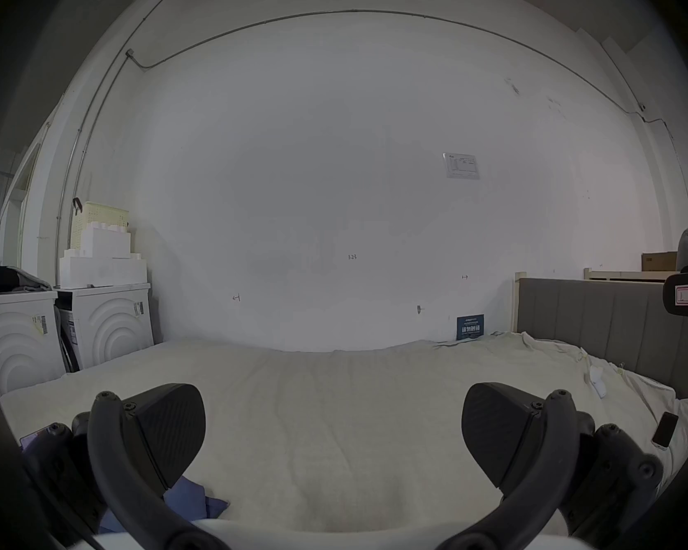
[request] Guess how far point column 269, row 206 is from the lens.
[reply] It's 119.4 cm away.
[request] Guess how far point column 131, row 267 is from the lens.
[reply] It's 100.3 cm away.
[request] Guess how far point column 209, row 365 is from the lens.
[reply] It's 83.3 cm away.
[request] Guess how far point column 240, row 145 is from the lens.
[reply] It's 119.2 cm away.
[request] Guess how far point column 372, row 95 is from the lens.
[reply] It's 116.2 cm away.
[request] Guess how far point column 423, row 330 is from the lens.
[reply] It's 118.0 cm away.
